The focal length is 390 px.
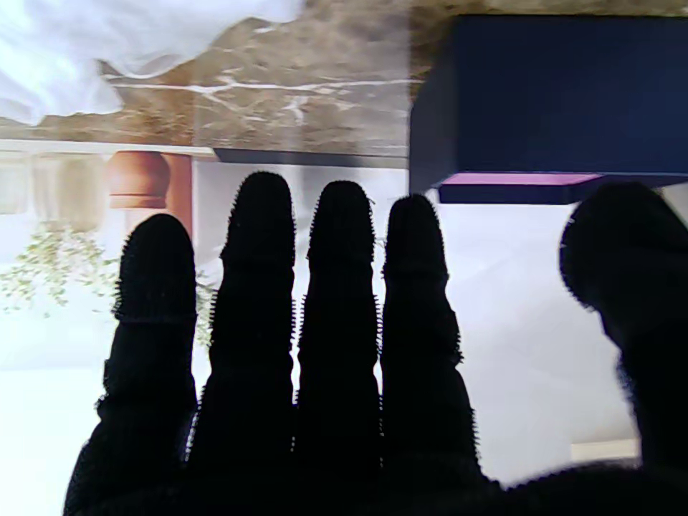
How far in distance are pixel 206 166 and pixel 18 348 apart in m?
0.33

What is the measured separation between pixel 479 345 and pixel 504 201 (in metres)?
0.35

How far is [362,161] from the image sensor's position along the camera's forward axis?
1.818 ft

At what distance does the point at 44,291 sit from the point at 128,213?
0.14 metres

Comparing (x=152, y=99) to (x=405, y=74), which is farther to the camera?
(x=152, y=99)

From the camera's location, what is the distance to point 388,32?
201 mm

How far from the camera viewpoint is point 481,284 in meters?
0.61

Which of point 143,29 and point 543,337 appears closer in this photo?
point 143,29

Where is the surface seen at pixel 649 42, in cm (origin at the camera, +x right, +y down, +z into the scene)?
(14.7, -10.4, 19.1)

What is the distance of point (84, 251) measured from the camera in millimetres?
484

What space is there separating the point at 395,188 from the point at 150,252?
0.51m

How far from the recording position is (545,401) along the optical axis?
2.043 ft

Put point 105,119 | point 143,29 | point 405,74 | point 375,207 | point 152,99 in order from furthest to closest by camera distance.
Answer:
point 375,207 → point 105,119 → point 152,99 → point 405,74 → point 143,29

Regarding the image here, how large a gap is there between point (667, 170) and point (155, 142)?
43.8cm

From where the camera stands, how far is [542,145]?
18.5 cm

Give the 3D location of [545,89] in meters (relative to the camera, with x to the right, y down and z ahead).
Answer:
(0.094, -0.079, 0.185)

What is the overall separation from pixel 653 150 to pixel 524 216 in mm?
455

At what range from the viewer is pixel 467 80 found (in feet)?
0.60

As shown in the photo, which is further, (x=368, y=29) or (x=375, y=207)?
(x=375, y=207)

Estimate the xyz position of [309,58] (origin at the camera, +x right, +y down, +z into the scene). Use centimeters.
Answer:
(-2.0, -11.7, 22.8)

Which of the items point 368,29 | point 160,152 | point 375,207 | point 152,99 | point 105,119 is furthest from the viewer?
point 375,207

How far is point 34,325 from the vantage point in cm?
47.6

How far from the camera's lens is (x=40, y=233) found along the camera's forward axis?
475 mm
